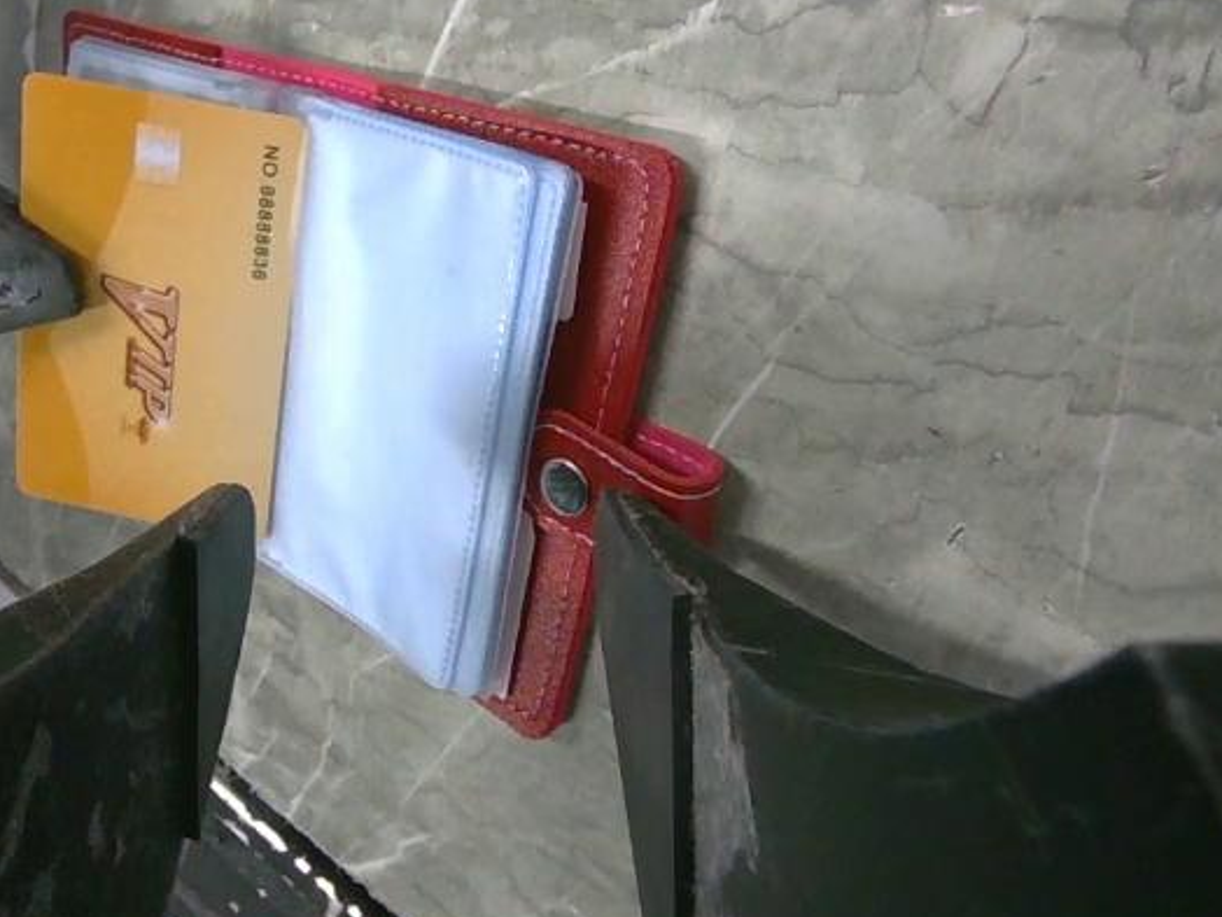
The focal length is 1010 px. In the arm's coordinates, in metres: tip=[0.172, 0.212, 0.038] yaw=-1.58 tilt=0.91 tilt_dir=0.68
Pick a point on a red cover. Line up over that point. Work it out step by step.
Red cover: pixel (630, 458)
Spot straight below the gripper: (496, 483)
Gap right in the image ≈ 0.021 m
Gap up in the image ≈ 0.007 m
Image right, in the arm's axes = (cos(yaw), sin(yaw)) = (cos(-1.58), sin(-1.58)) = (-0.009, -1.000)
Image up, in the arm's axes = (-sin(yaw), cos(yaw)) = (1.000, -0.009)
Move = gap right × image right + gap up × image up = 0.021 × (-0.009, -1.000) + 0.007 × (1.000, -0.009) = (0.007, -0.021) m
Target = tip + move = (0.172, 0.212) + (0.007, -0.021) = (0.179, 0.191) m
Distance to move = √(0.007² + (-0.021)²) = 0.022 m
Already lined up (within 0.02 m)? 0.022 ≥ 0.02, so no
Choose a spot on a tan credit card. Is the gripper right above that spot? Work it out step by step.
Tan credit card: pixel (157, 173)
Spot straight below the gripper: (496, 483)
Gap right in the image ≈ -0.067 m
Gap up in the image ≈ 0.048 m
Image right, in the arm's axes = (cos(yaw), sin(yaw)) = (cos(-1.58), sin(-1.58)) = (-0.009, -1.000)
Image up, in the arm's axes = (-sin(yaw), cos(yaw)) = (1.000, -0.009)
Move = gap right × image right + gap up × image up = -0.067 × (-0.009, -1.000) + 0.048 × (1.000, -0.009) = (0.049, 0.067) m
Target = tip + move = (0.172, 0.212) + (0.049, 0.067) = (0.221, 0.279) m
Distance to move = √(0.049² + 0.067²) = 0.083 m
Lined up (within 0.02 m)? 0.083 ≥ 0.02, so no
